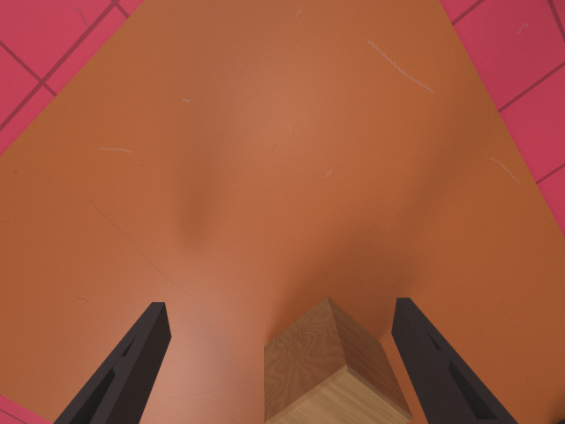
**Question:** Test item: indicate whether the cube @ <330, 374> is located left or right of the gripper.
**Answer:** right

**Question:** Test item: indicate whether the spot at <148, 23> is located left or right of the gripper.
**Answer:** left

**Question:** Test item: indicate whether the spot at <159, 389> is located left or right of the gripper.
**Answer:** left

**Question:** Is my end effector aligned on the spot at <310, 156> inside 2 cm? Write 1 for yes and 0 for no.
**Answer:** 0

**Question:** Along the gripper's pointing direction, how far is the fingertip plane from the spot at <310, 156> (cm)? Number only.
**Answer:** 2.3

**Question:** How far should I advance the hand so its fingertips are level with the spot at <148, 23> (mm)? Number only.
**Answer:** 22

